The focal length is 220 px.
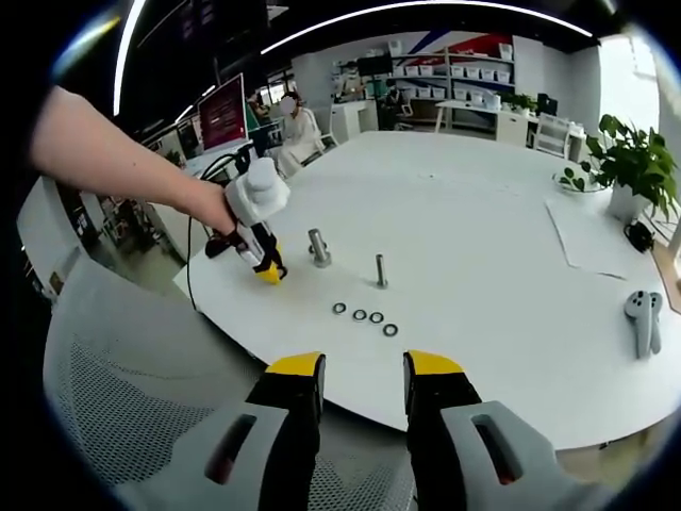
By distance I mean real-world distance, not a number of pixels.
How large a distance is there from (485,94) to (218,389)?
3.950 meters

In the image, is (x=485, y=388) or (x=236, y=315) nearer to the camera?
(x=485, y=388)

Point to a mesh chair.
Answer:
[138,405]

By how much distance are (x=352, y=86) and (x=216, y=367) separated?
5.620 meters

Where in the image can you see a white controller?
(642, 313)

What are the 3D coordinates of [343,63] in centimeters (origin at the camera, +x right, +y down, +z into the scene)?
(-25.3, -468.6, 401.2)

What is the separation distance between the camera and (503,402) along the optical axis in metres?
0.168

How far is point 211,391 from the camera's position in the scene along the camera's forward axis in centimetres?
23.4

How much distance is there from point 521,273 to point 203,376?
1.771 ft

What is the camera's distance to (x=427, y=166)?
643 mm

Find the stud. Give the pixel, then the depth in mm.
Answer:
(318, 246), 366 mm

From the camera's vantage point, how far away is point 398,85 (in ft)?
14.972

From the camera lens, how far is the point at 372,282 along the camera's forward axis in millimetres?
342

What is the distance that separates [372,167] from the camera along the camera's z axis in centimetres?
69.3

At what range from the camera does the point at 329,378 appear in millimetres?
239

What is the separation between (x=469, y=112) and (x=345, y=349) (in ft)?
17.946

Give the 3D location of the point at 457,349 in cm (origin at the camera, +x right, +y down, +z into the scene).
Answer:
(12.7, 11.8, 23.7)

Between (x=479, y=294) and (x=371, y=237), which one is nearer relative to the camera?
(x=479, y=294)

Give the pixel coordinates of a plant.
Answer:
(632,160)

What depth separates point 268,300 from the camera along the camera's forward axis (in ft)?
1.143
